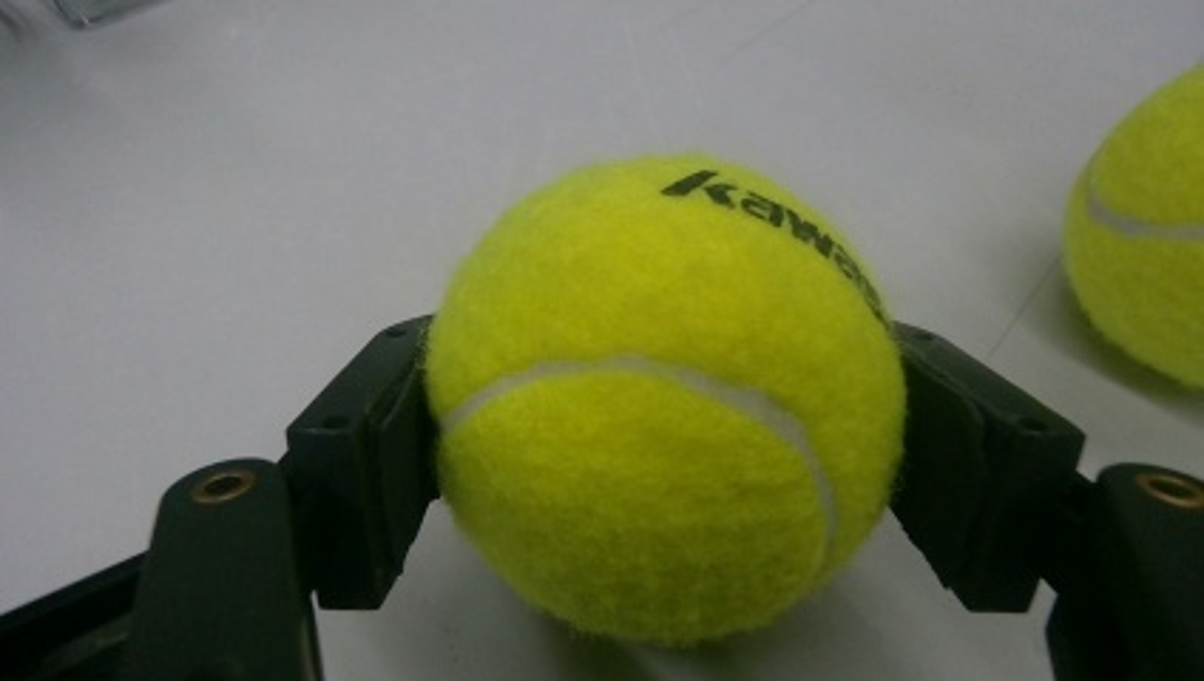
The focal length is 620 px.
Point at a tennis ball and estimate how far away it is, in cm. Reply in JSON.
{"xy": [665, 375], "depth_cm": 5.2}
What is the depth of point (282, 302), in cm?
14.8
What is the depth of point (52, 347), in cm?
14.1
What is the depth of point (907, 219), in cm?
15.7
